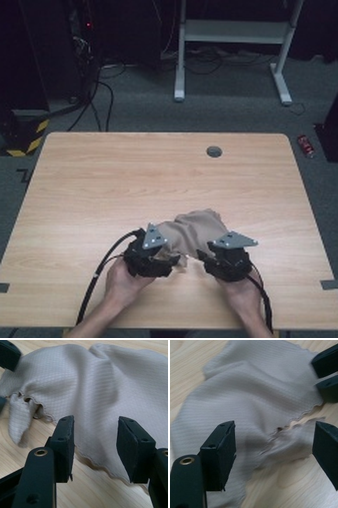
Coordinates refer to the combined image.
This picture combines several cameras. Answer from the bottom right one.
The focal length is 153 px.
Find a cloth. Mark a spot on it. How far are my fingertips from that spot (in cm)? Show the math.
Where the fingertips would meet: at (272, 434), depth ≈ 11.4 cm
Cloth: at (251, 406), depth ≈ 12.7 cm
Ahead = object depth - fingertip depth = 12.7 - 11.4 = 1.3 cm
Right of the fingertips ≈ -1.6 cm
Down from the fingertips ≈ -2.2 cm
Total distance = √(ahead² + right² + down²) = √(1.3² + (-1.6)² + (-2.2)²) = 3.0 cm
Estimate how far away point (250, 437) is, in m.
0.106
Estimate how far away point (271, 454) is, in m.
0.109
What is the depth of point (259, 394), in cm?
14.0
